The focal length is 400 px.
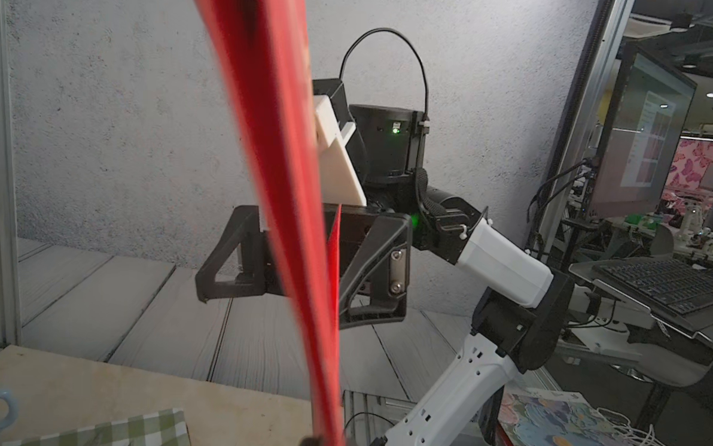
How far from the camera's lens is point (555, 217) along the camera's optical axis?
2.428 ft

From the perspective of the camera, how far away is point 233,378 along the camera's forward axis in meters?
0.824

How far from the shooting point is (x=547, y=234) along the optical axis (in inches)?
29.51

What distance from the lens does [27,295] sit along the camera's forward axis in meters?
0.744

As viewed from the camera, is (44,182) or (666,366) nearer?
(44,182)

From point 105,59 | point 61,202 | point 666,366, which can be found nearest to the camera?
point 105,59

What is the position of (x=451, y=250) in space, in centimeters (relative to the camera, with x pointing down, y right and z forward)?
(2.7, 9.8, 43.6)

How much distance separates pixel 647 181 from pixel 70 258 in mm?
1066

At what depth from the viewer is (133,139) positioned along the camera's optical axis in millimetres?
695

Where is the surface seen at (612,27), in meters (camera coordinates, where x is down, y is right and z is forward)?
(-0.291, 0.400, 0.680)

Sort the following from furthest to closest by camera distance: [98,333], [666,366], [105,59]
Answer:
[666,366], [98,333], [105,59]

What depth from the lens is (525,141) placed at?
0.747 m

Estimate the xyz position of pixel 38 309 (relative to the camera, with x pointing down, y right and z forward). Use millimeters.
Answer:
(165, -650, 754)

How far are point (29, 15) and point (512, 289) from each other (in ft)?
2.799

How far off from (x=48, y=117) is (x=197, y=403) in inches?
22.09

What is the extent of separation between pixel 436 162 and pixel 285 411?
0.524 metres

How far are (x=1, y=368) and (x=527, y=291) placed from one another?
891 millimetres

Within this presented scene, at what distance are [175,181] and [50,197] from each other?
247 millimetres

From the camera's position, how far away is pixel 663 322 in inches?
23.68

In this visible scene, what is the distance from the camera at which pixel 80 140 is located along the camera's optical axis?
2.251 ft

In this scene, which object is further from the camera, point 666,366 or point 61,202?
point 666,366

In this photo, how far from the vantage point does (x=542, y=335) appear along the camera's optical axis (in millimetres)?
543

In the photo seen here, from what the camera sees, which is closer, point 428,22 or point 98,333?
point 428,22
